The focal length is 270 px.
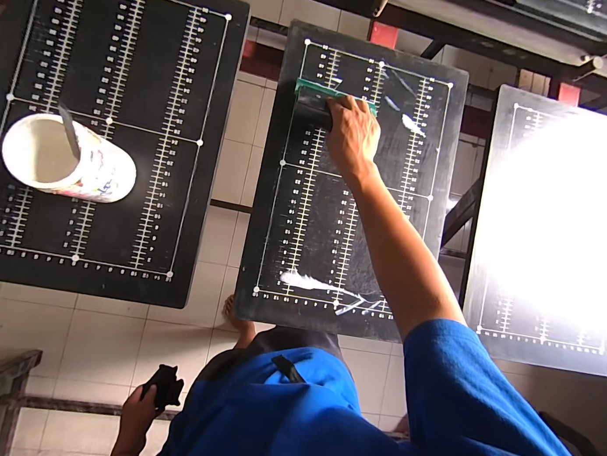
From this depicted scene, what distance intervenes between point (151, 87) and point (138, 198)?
20.8 cm

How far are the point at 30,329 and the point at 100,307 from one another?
34.4 centimetres

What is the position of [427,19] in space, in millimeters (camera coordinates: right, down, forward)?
(277, -466, 614)

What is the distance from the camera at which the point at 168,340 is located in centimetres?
135.8

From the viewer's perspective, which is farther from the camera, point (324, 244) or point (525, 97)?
point (525, 97)

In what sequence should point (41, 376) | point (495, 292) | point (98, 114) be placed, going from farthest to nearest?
point (41, 376) → point (495, 292) → point (98, 114)

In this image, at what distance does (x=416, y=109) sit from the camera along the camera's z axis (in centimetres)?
58.7

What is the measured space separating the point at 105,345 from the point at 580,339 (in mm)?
1772

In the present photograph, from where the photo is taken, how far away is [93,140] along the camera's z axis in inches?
14.90

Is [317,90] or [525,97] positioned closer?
[317,90]

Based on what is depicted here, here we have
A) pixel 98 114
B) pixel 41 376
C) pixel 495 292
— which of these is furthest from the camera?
pixel 41 376

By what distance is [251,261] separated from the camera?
526mm

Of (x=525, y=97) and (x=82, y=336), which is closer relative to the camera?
(x=525, y=97)

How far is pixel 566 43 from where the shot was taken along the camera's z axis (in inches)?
26.51

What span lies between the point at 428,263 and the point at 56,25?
29.02 inches

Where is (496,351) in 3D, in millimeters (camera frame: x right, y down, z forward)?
(430, 276, 613)

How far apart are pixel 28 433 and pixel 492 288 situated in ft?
6.372

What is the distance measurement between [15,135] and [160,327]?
122.0 centimetres

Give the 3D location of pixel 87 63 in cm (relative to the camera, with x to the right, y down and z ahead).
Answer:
(-38.9, -29.7, 49.5)

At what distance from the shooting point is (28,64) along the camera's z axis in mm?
484

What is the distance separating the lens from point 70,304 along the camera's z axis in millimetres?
1305

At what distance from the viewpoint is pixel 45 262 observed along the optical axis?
47.3 centimetres

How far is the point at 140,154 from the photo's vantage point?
0.500m
